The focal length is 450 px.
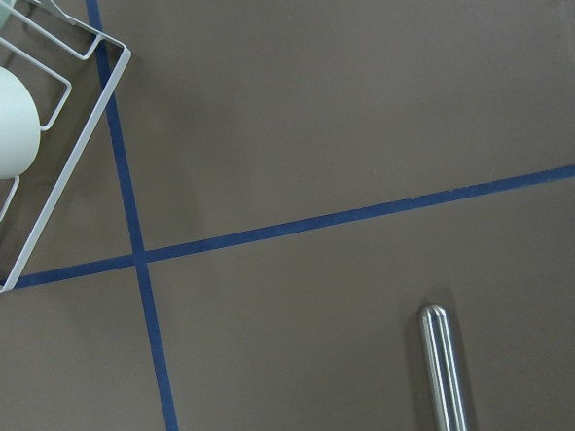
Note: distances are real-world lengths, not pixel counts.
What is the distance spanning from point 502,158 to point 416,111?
0.082 m

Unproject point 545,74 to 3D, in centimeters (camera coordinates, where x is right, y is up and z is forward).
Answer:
(21.9, 12.0, 38.7)

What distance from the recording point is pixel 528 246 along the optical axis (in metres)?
0.384

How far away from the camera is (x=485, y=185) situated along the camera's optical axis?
1.261ft

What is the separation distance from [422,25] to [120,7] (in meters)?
0.257

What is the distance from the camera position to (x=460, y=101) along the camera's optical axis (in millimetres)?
385

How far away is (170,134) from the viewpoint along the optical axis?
380 mm

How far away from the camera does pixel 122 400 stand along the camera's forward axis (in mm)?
376

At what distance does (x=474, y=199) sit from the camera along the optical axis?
0.384m

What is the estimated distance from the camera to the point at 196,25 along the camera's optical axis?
1.253 feet

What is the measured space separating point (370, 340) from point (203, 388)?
0.476 ft

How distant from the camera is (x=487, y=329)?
15.04 inches

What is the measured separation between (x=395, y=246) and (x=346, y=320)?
0.244 ft

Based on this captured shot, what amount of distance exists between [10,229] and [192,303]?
0.165 meters

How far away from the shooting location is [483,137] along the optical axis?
1.263 ft

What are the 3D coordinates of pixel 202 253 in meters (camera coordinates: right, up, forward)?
(-0.071, -0.032, 0.379)

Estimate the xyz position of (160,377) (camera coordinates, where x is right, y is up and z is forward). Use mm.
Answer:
(-107, -136, 377)

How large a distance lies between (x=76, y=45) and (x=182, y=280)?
218mm
